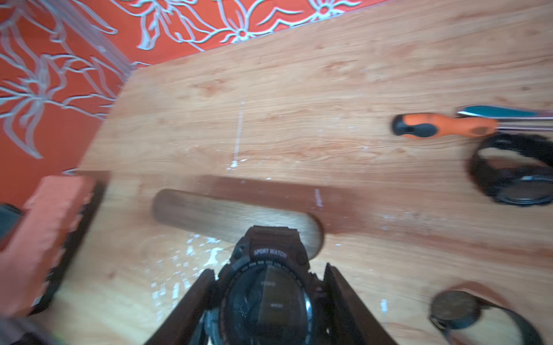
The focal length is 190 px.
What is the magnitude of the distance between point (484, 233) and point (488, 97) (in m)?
0.183

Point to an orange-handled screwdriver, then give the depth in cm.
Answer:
(442,125), 25.2 cm

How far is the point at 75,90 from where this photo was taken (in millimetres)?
620

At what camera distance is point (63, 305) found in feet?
1.270

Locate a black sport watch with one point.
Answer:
(266, 292)

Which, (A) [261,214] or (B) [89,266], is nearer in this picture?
(A) [261,214]

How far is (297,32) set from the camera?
483 mm

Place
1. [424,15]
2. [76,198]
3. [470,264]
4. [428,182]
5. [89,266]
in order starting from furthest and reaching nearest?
[76,198], [89,266], [424,15], [428,182], [470,264]

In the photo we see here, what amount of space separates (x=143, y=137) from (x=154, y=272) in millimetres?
345

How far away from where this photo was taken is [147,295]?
0.332m

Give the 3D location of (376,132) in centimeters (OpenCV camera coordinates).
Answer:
(16.8, -5.3, 30.8)

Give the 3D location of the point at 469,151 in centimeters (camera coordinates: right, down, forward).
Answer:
(26.2, -2.0, 25.3)

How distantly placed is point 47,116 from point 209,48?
50.8cm

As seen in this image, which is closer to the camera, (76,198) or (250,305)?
(250,305)

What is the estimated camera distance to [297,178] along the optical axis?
324 mm

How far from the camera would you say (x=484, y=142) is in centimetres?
24.1

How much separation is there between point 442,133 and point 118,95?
959 mm

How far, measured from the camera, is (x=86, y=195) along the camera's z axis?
45.1 cm

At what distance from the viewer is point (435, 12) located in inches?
14.20
